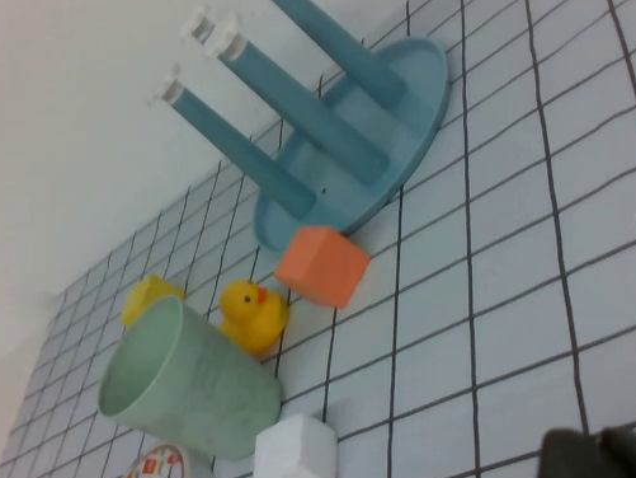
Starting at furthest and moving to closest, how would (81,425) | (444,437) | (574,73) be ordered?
(81,425), (574,73), (444,437)

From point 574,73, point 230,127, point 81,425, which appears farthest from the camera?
point 81,425

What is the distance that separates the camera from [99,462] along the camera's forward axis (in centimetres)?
57.4

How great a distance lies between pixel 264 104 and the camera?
71.0 centimetres

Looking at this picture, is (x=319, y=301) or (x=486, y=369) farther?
(x=319, y=301)

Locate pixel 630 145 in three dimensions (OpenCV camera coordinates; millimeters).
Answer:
(135, -40, 345)

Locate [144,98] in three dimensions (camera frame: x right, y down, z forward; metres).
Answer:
(-0.163, -0.131, 0.718)

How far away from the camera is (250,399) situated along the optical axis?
41.0 centimetres

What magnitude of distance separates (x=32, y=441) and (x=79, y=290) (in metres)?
0.21

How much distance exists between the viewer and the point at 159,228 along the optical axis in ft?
2.54

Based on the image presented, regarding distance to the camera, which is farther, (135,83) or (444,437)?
(135,83)

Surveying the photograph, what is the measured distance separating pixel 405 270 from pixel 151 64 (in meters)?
0.38

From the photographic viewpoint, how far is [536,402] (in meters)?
0.30

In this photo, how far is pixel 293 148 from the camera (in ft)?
1.95

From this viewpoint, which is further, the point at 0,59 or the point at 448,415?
the point at 0,59

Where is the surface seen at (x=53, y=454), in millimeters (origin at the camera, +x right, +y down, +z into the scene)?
(-229, 187, 651)

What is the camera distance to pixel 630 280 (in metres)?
0.30

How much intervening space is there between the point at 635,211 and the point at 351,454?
16.6cm

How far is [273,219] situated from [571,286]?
0.27 m

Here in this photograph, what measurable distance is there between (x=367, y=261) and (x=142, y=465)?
203 millimetres

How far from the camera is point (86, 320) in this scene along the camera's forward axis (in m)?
0.78

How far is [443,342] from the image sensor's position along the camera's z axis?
0.36 m

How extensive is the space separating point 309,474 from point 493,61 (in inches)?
10.29
